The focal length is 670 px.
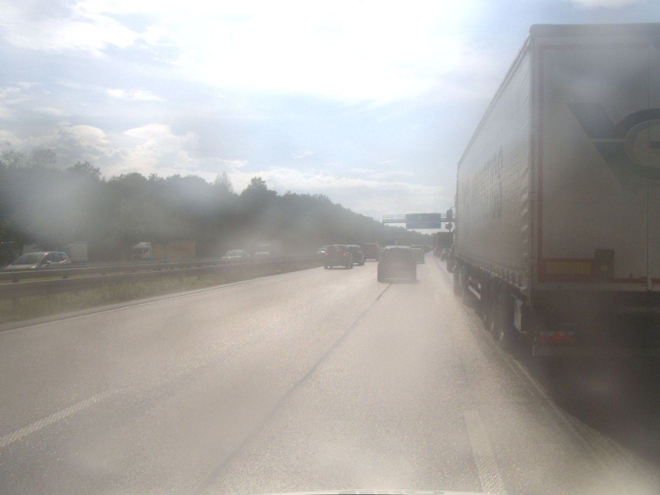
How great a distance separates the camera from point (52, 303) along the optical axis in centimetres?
1524

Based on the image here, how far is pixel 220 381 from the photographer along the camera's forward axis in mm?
7474

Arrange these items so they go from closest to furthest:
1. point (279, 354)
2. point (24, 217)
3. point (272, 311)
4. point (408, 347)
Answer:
point (279, 354) < point (408, 347) < point (272, 311) < point (24, 217)

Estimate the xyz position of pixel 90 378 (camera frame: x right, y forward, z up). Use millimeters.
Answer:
(-2770, 7847, -1447)

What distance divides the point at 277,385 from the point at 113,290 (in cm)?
1182

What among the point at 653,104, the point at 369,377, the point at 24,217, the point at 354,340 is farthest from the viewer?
the point at 24,217

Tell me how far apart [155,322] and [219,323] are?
4.11 feet

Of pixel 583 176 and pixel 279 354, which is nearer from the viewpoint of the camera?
pixel 583 176

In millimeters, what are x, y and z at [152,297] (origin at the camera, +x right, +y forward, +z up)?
(-5186, 19732, -1389)

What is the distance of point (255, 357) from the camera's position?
372 inches

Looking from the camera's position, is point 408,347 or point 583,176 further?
point 408,347

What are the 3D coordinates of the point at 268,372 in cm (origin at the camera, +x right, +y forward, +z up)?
(-74, 817, -145)

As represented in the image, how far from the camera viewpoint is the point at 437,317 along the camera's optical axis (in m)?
14.3

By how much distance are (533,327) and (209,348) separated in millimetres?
4952

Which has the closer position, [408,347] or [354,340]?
[408,347]

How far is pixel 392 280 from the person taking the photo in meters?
29.7

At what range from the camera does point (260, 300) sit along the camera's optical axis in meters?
18.7

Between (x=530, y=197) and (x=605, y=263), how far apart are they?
1024mm

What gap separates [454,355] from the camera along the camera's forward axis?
9542 mm

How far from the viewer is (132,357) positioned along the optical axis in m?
9.28

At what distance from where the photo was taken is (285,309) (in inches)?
660

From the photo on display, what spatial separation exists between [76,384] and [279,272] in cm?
3012

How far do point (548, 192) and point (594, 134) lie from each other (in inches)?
30.1
